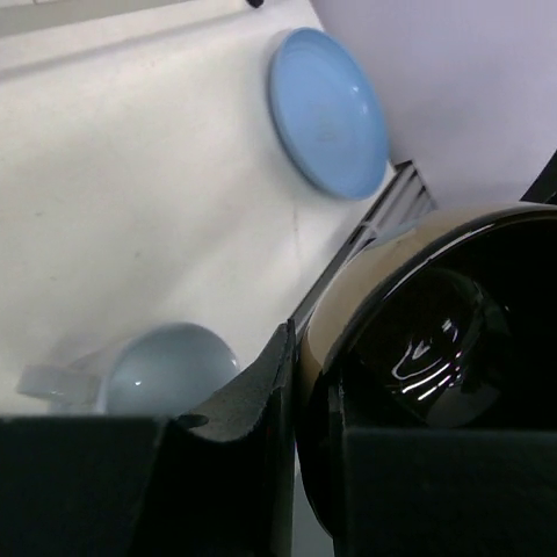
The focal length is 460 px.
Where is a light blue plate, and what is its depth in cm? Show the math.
Pixel: (326, 110)
Edge pixels: (288, 36), (368, 196)
Apparent span = sqrt((368 - 288)^2 + (196 - 36)^2) = 179 px
Physical span: about 19.5 cm
Distance = focal length * physical span / apparent span = 460 * 19.5 / 179 = 50.1 cm
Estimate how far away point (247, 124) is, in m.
0.44
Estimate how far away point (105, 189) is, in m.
0.32
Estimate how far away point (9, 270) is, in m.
0.27
